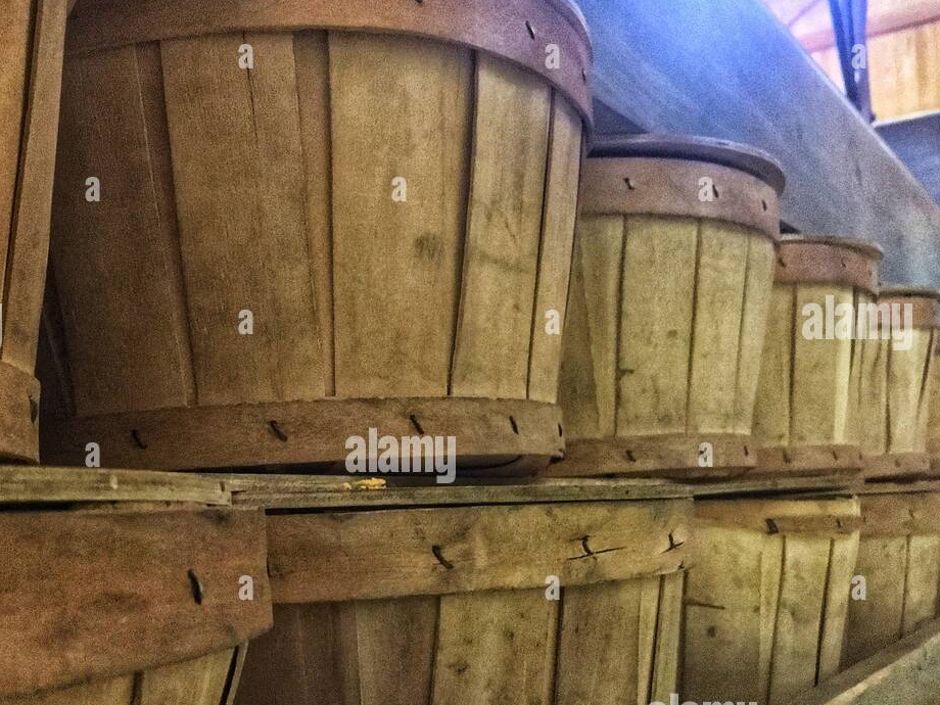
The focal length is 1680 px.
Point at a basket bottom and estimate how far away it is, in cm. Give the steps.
Pixel: (317, 436)
Endpoints: (42, 440), (560, 436)
Size in pixels = sqrt((560 - 42)**2 + (440 - 436)**2) = 518 px
Real size ~ 35.5 cm
Distance = focal length * real size / size in pixels = 1680 * 35.5 / 518 = 115.1 cm
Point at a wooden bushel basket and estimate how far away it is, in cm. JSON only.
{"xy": [434, 698], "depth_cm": 107.4}
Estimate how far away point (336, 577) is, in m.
1.037
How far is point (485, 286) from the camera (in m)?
1.199
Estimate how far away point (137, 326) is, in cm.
115.0
